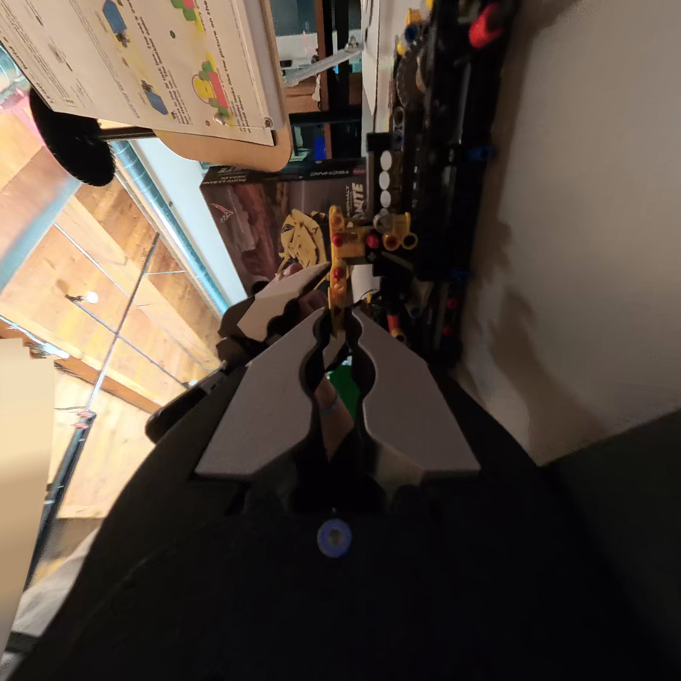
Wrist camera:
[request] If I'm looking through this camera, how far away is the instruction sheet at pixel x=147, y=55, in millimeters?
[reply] 352 mm.
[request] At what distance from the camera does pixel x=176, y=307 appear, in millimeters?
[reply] 4769 mm.
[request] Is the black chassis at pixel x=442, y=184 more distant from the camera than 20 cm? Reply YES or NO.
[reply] NO.
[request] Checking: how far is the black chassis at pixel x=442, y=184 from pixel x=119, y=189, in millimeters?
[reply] 4947 mm.
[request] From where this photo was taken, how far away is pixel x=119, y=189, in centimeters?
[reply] 367.7 cm.
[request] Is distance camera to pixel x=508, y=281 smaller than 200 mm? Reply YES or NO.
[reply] YES.
